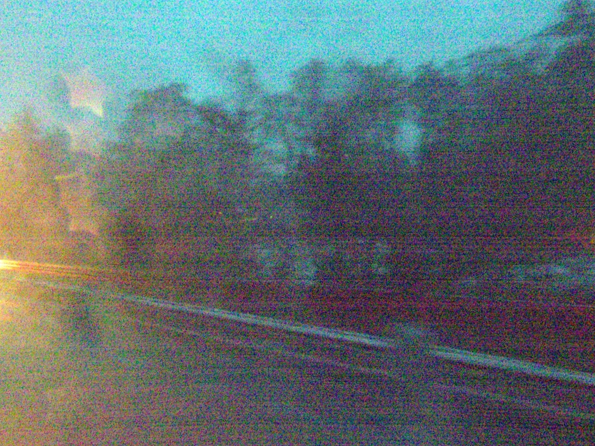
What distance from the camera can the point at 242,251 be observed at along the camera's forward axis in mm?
54387

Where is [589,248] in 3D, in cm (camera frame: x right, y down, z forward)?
(2215, 193, 3806)

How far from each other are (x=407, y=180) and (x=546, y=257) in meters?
13.4

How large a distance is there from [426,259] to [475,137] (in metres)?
18.3

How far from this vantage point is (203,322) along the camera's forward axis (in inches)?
864

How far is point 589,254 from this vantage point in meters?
38.0

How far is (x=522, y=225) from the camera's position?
38006mm

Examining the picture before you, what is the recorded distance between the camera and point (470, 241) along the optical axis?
1762 inches

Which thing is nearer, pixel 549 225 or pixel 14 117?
pixel 549 225

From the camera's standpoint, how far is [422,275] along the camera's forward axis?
57.3 meters

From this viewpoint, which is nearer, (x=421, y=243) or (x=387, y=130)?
(x=387, y=130)

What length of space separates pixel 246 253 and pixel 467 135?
73.7ft

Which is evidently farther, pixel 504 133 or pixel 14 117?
pixel 14 117

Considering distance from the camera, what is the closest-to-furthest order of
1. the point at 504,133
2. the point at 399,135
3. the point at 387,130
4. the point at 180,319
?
the point at 180,319 < the point at 399,135 < the point at 504,133 < the point at 387,130

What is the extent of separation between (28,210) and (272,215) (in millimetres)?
32469

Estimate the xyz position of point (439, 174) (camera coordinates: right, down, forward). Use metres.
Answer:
(13.85, -4.56, 49.80)

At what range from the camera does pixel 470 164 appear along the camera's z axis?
40.6 m

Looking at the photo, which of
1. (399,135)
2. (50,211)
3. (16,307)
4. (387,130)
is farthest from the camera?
(50,211)

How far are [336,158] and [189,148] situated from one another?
1489 centimetres

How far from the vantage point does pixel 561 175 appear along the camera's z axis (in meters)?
34.8

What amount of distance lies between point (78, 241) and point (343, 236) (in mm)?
46199

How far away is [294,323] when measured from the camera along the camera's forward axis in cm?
3500

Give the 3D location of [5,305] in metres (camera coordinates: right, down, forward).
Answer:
(-6.56, 1.81, 11.99)
